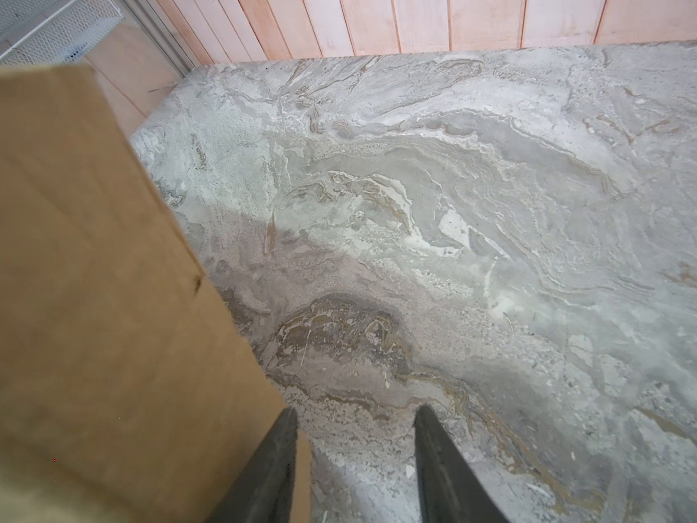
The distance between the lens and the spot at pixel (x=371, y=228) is 10.5 inches.
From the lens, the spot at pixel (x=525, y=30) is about 11.5 inches away.
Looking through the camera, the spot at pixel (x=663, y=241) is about 7.0 inches away.
